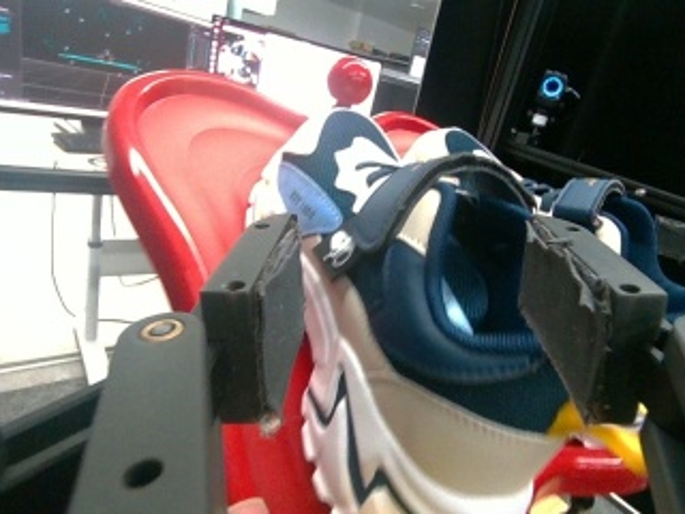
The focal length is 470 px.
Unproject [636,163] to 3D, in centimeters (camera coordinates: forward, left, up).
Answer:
(121.3, -81.5, 25.8)

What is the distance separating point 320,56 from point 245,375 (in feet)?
6.198

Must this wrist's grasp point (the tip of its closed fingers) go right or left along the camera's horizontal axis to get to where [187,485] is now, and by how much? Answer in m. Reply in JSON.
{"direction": "left", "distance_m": 0.030}

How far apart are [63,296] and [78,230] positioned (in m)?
0.330

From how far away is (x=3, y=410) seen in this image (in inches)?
54.68

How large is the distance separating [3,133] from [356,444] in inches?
58.94

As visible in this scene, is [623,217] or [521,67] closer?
[623,217]

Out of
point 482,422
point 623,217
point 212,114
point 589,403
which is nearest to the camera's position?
point 589,403

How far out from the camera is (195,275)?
19.8cm

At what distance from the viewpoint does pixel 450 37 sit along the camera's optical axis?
1317 mm

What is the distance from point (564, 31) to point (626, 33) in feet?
0.552

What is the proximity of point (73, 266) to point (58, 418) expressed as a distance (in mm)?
1865

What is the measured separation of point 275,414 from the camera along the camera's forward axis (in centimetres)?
8.6

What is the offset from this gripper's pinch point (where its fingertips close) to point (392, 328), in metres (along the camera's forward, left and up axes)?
(0.043, -0.002, -0.028)

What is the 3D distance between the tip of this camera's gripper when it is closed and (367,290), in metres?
0.055

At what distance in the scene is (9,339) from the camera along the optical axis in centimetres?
163.8

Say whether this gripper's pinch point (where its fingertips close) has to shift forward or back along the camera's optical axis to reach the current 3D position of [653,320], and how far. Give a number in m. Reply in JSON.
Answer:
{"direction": "back", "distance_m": 0.038}

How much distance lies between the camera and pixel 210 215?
0.230 meters

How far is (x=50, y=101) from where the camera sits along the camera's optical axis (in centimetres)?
133.8

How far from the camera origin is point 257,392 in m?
0.082

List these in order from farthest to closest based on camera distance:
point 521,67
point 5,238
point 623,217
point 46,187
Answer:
1. point 5,238
2. point 521,67
3. point 46,187
4. point 623,217

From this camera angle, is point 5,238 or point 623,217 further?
point 5,238

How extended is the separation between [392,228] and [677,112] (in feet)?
4.444

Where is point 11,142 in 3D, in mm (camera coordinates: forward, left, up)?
(1314, 878, 306)

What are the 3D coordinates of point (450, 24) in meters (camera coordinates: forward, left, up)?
(1.304, -0.311, 0.666)

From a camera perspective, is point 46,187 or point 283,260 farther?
point 46,187

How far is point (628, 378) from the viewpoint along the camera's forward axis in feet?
0.241
